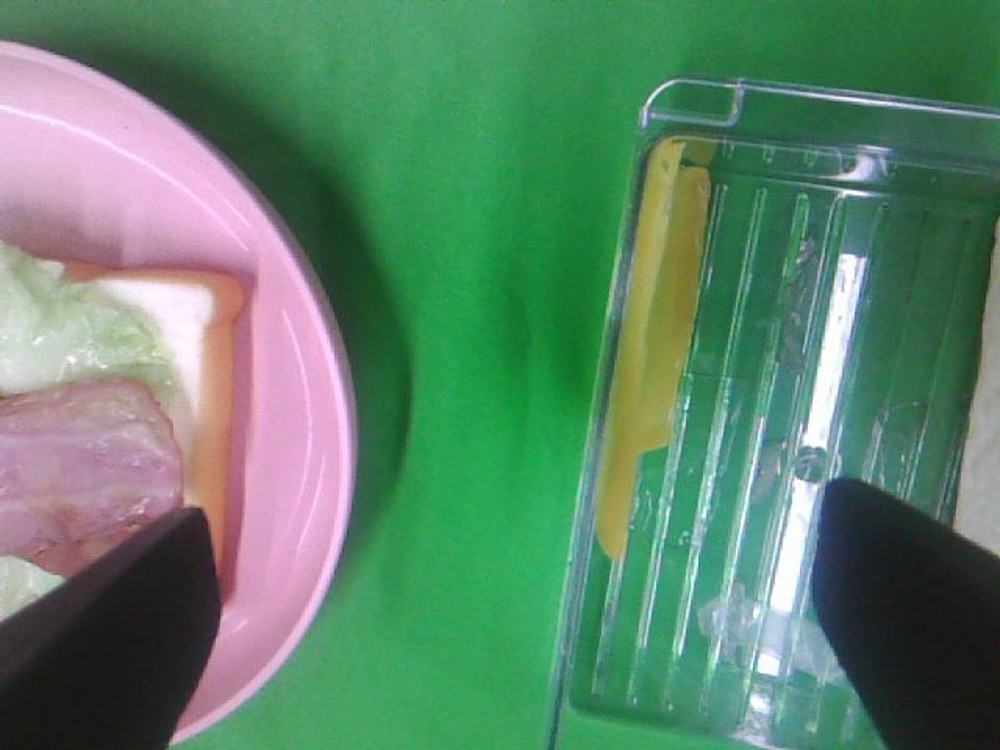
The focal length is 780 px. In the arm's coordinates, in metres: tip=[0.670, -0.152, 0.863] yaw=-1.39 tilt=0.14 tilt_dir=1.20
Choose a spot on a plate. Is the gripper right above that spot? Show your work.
Plate: pixel (110, 183)
Spot straight below the gripper: (539, 339)
Gap right in the image ≈ -0.127 m
Gap up in the image ≈ 0.043 m
Image right, in the arm's axes = (cos(yaw), sin(yaw)) = (cos(-1.39), sin(-1.39)) = (0.180, -0.984)
Image up, in the arm's axes = (-sin(yaw), cos(yaw)) = (0.984, 0.180)
Move = gap right × image right + gap up × image up = -0.127 × (0.180, -0.984) + 0.043 × (0.984, 0.180) = (0.019, 0.133) m
Target = tip + move = (0.670, -0.152) + (0.019, 0.133) = (0.689, -0.019) m
Distance to move = √(0.019² + 0.133²) = 0.134 m
Lined up (within 0.02 m)? 0.134 ≥ 0.02, so no
